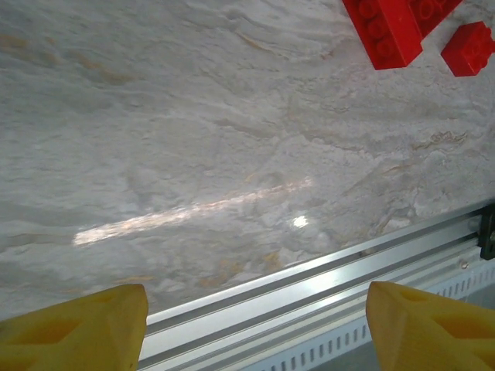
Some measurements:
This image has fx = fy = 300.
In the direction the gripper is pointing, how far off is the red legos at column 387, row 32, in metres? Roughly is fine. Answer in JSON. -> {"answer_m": 0.17}
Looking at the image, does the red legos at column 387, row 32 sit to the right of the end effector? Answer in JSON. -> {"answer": true}
